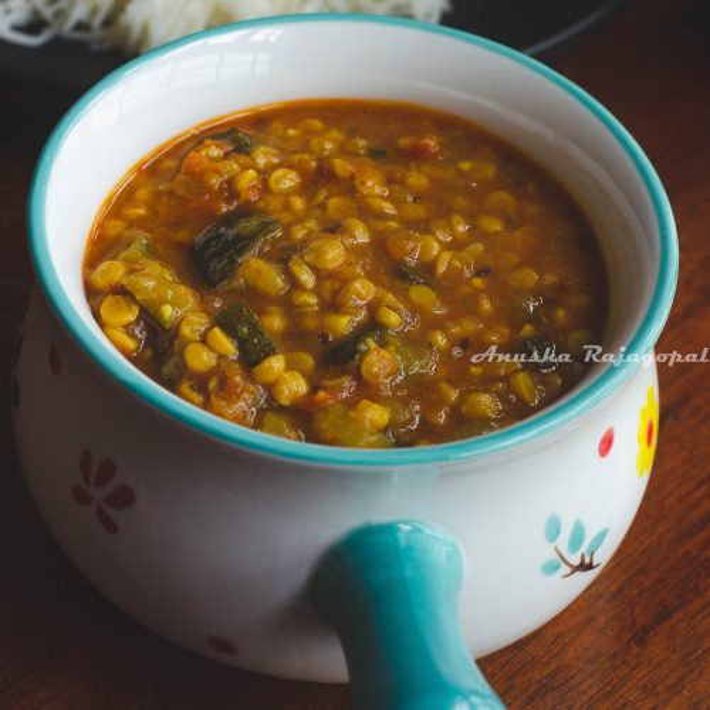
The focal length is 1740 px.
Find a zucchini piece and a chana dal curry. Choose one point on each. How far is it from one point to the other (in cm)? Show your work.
Zucchini piece: pixel (232, 243), depth ≈ 35.9 cm
Chana dal curry: pixel (350, 276), depth ≈ 35.9 cm
Difference in the image plane ≈ 2.5 cm
Depth difference = 35.9 − 35.9 = 0.0 cm
Straight-line distance = √(difference in the image plane² + depth difference²) = √(2.5² + 0.0²) = 2.5 cm
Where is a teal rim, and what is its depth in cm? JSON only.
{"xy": [330, 452], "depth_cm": 29.6}
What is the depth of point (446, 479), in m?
0.30
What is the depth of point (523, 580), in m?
0.33
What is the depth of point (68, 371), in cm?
32.2
